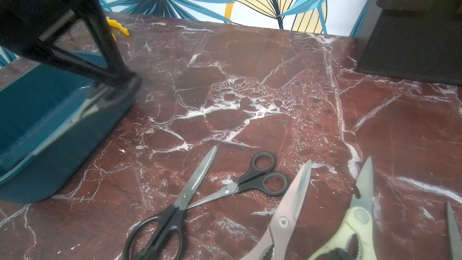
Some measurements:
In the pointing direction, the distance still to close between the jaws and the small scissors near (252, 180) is 14 centimeters.
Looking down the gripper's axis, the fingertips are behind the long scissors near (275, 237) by 8 centimeters.
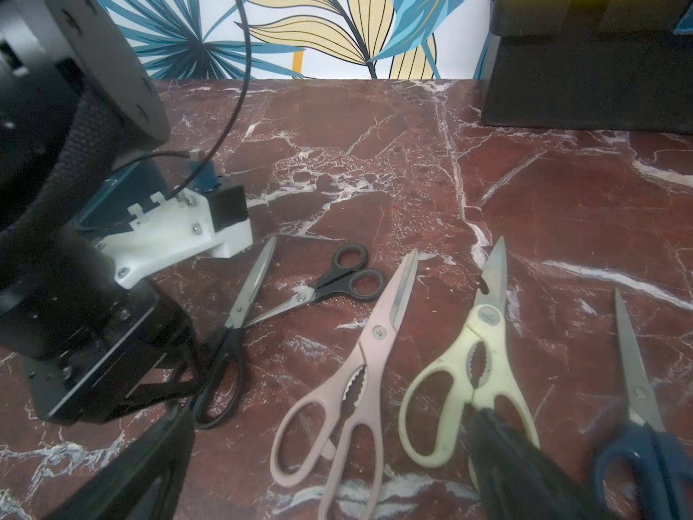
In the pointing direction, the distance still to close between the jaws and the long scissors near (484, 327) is 12 centimeters.
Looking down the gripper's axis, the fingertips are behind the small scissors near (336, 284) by 17 centimeters.
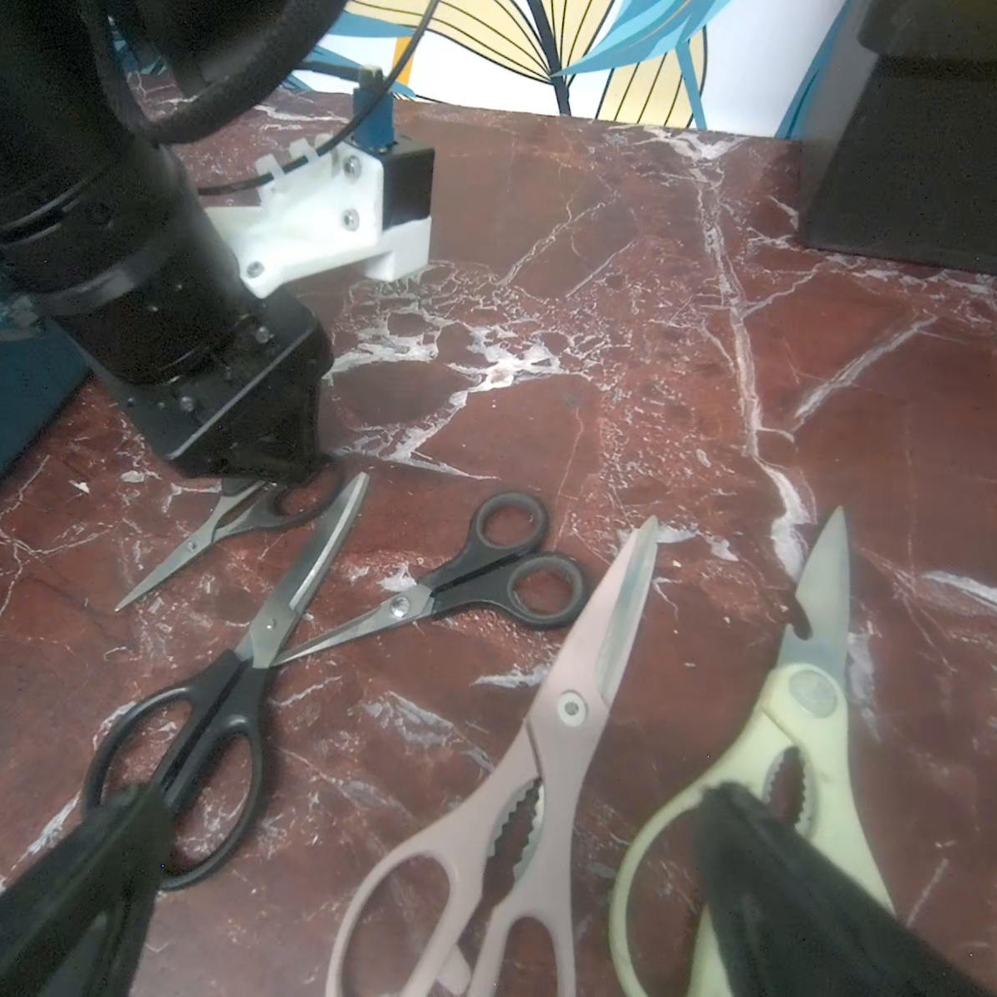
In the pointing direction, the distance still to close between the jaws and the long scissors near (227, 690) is 10 centimeters.
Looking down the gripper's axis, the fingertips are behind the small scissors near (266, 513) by 18 centimeters.
